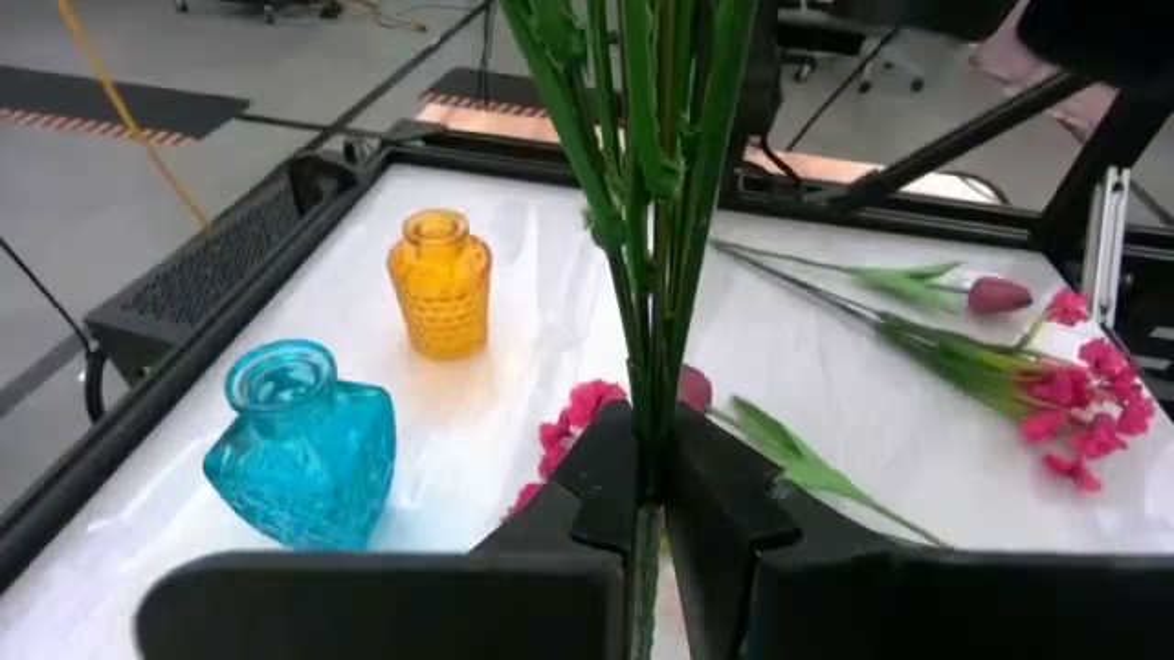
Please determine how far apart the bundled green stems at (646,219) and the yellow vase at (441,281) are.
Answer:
around 36.1 cm
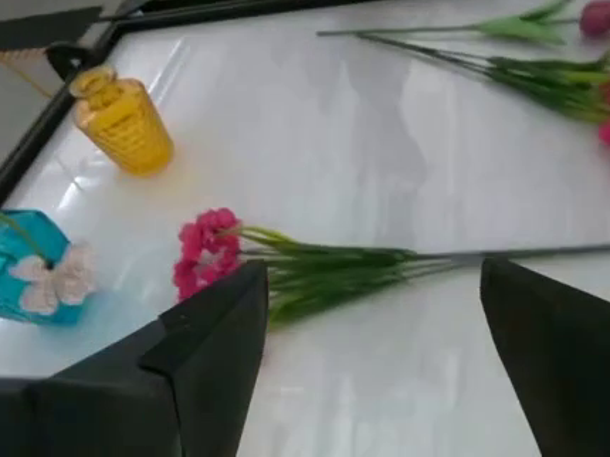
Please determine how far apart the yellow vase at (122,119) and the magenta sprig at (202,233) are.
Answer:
around 15.0 cm
